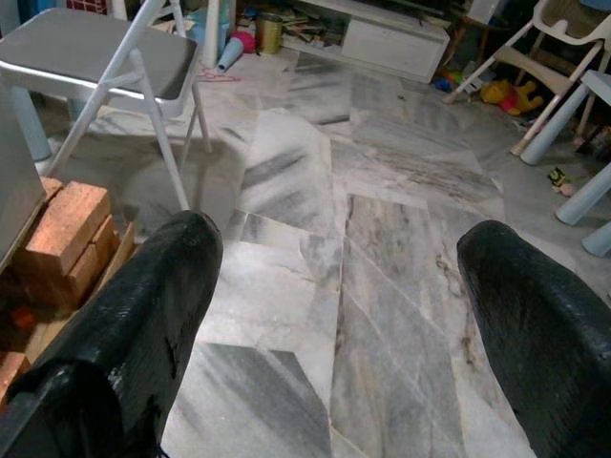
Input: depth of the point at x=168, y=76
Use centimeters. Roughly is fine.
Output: 84 centimeters.
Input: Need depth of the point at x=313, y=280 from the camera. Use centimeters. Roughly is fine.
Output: 104 centimeters, roughly.
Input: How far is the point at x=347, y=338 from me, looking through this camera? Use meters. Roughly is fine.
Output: Its depth is about 0.94 meters.
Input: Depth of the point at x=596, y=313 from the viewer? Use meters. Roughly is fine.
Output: It's 0.06 meters away.
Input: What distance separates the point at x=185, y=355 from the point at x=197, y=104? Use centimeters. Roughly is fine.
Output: About 123 centimeters apart.
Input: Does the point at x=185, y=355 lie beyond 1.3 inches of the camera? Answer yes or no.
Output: yes
